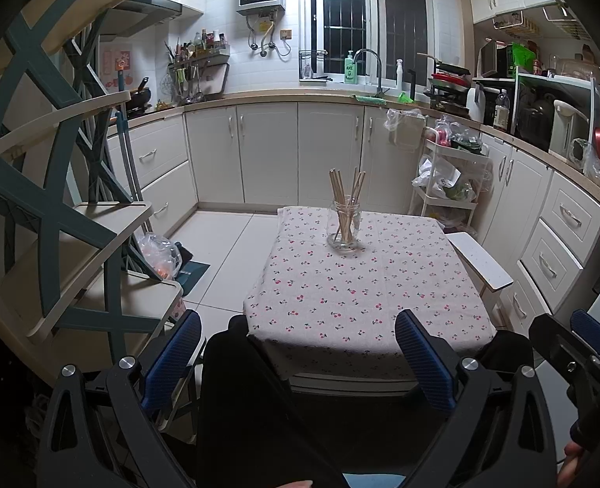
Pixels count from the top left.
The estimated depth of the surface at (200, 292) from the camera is 105.2 cm.
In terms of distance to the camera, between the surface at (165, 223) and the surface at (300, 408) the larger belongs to the surface at (165, 223).
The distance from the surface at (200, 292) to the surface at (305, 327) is 79.8 cm.
